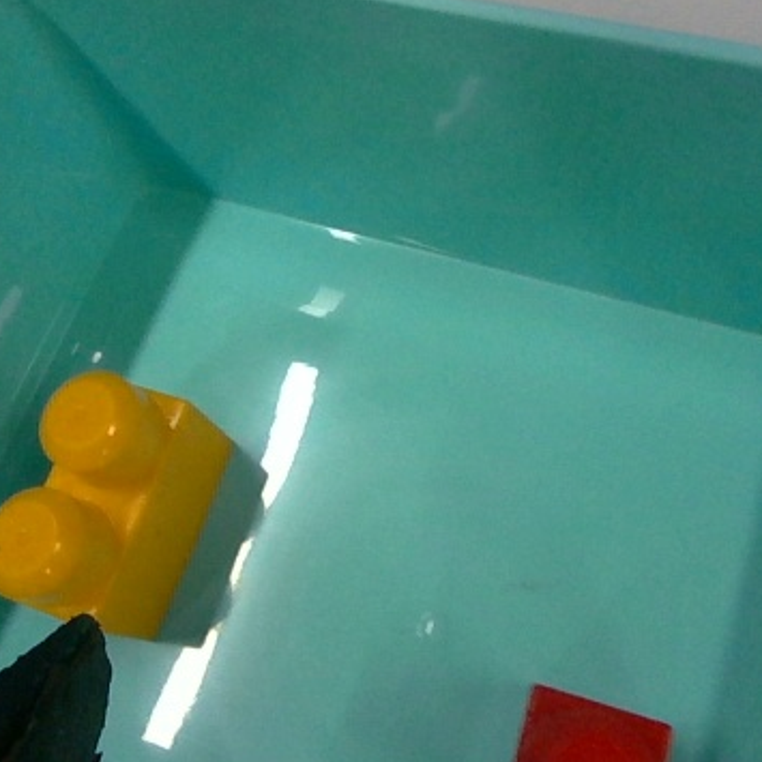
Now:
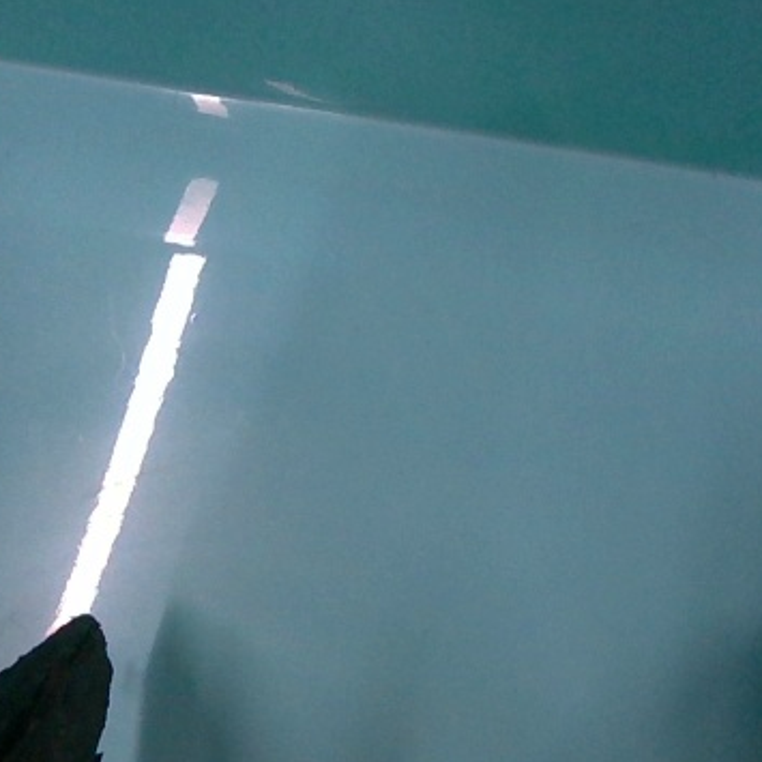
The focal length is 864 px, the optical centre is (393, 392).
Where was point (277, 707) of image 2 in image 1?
[482, 503]
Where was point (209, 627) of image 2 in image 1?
[454, 466]
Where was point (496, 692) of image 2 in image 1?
[583, 508]
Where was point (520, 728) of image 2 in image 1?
[593, 525]
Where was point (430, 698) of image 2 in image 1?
[553, 507]
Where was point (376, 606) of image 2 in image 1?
[532, 465]
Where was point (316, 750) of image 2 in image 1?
[498, 524]
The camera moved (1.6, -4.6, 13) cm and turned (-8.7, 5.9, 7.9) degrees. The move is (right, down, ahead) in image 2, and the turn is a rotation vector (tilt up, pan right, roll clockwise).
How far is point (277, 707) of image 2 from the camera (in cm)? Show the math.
Same point in image 1: (482, 503)
Lens distortion: small
With the camera's turn undone = (482, 503) rotated by (8.7, -5.9, -7.9) degrees = (398, 364)
Parallax in y = 364 − 707 = -343 px
Pixels from centre = 364 − 392 = -28 px
Depth = (focal length × move down − pixels from centre × move ahead) / parallax = (864 × (-4.6) − (-28) × 13) / (-343) = (-3974.4 − (-364)) / (-343) = -3610.4 / (-343) = 10.5 cm
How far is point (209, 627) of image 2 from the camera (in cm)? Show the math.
Same point in image 1: (454, 466)
Lens distortion: small
With the camera's turn undone = (454, 466) rotated by (8.7, -5.9, -7.9) degrees = (366, 332)
Parallax in y = 332 − 627 = -295 px
Pixels from centre = 332 − 392 = -60 px
Depth = (focal length × move down − pixels from centre × move ahead) / parallax = (864 × (-4.6) − (-60) × 13) / (-295) = (-3974.4 − (-780)) / (-295) = -3194.4 / (-295) = 10.8 cm
